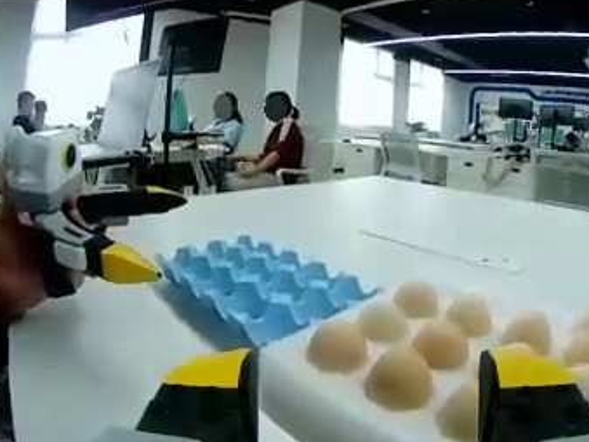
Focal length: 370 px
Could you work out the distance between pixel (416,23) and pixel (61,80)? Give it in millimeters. 4895mm
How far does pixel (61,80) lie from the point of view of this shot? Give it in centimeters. 355.7cm
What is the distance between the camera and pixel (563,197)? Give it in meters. 1.610m
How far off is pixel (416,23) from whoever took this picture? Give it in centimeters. 454.9cm
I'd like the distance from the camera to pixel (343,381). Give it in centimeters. 21.9cm
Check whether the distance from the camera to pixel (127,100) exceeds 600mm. Yes
